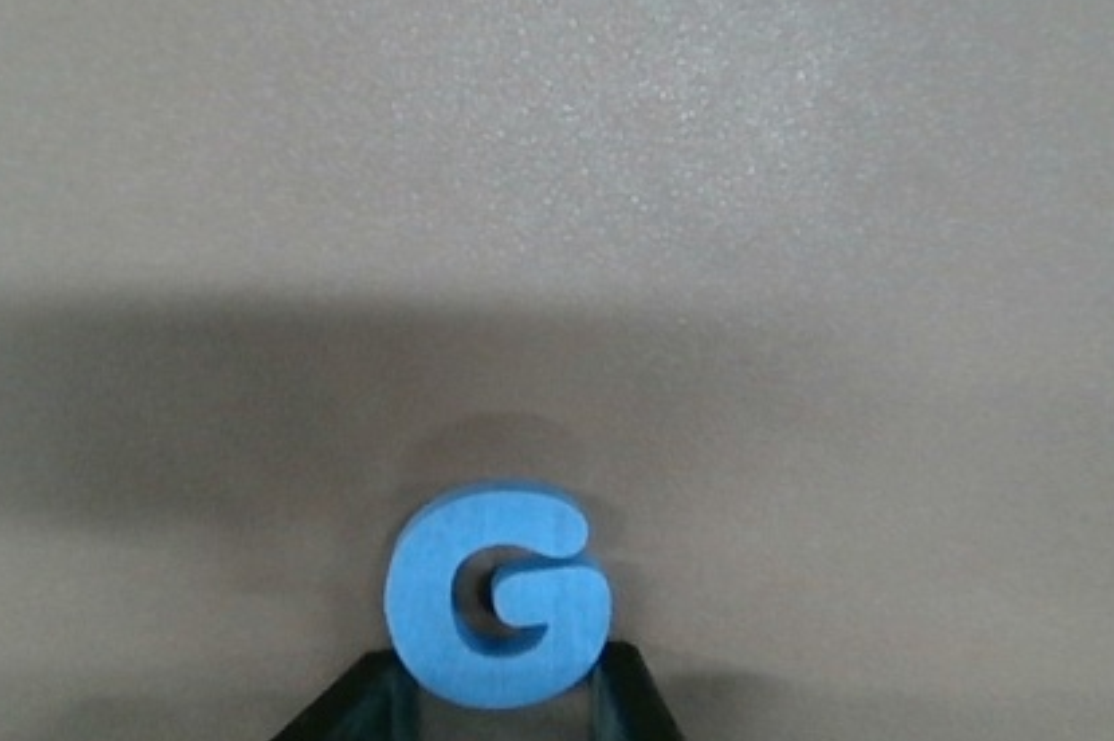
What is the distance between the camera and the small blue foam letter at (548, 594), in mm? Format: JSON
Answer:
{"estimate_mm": 144}
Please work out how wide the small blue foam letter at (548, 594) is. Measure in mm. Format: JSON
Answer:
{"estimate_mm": 31}
